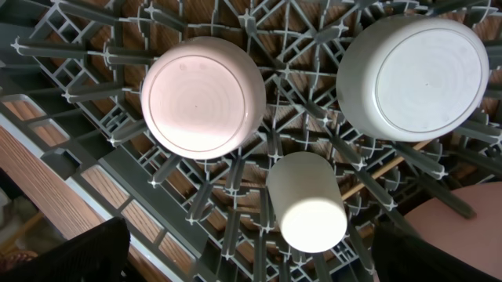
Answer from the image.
How much is the width of the white cup at (302, 185)?
Probably around 6.1 cm.
how long the white cup at (302, 185) is?
It's about 9.8 cm long.
Need depth of the white cup at (302, 185) from the camera.
The depth is 22.4 cm.
